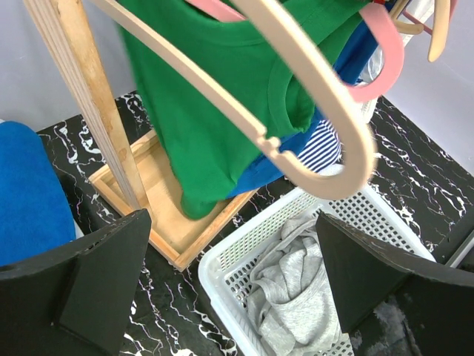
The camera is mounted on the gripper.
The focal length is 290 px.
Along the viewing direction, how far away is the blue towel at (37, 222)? ~15.6 inches
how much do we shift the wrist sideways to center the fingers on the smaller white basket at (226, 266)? 0.8 inches left
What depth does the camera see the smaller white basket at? ~20.1 inches
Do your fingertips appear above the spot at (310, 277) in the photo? yes
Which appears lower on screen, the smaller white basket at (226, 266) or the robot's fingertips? the smaller white basket at (226, 266)
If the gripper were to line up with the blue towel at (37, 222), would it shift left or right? left
